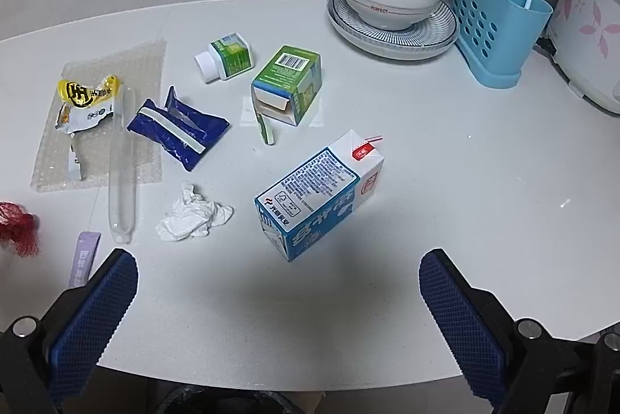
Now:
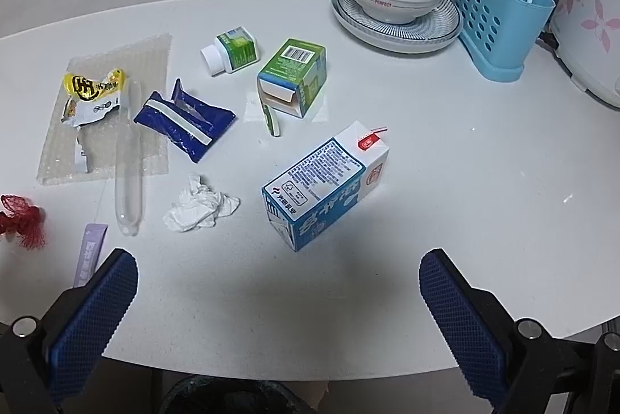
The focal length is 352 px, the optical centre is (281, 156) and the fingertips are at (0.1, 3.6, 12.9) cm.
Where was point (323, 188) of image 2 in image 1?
[317, 199]
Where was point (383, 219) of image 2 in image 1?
[378, 228]
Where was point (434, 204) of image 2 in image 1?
[430, 212]
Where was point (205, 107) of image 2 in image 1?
[198, 115]
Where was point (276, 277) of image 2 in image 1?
[270, 286]
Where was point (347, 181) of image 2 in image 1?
[341, 191]
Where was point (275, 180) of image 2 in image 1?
[267, 191]
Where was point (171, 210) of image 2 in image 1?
[164, 220]
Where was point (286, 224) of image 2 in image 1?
[280, 234]
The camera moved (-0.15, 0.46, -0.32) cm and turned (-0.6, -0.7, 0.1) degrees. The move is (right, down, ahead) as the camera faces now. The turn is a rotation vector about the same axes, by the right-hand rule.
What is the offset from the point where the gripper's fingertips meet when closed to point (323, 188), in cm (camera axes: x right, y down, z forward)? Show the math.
Match in image 1: (317, 199)
Lens distortion: small
Corrected for the turn = (317, 199) rotated by (0.6, 0.7, -0.1) degrees = (321, 195)
Parallax in y = 195 − 188 = 7 px, too small to triangulate
Estimated depth ≈ 27.1 cm
Right of the camera = (x − centre x) × depth / focal length = (323 − 281) × 27.1 / 352 = 3.2 cm
Down from the camera = (y − centre y) × depth / focal length = (188 − 156) × 27.1 / 352 = 2.5 cm
Offset = (right, down, depth) − fingertips = (3.2, 2.5, 27.1) − (0.1, 3.6, 12.9) = (3.1, -1.1, 14.2) cm
Between the fingers? no
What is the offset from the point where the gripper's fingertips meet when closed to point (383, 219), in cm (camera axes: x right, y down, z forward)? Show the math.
Match in image 1: (378, 228)
Lens distortion: small
Corrected for the turn = (378, 228) rotated by (0.6, 0.7, -0.1) degrees = (383, 224)
Parallax in y = 224 − 219 = 5 px, too small to triangulate
Estimated depth ≈ 32.0 cm
Right of the camera ≈ 9.6 cm
Down from the camera ≈ 5.9 cm
Offset = (right, down, depth) − fingertips = (9.6, 5.9, 32.0) − (0.1, 3.6, 12.9) = (9.5, 2.3, 19.1) cm
Between the fingers? no
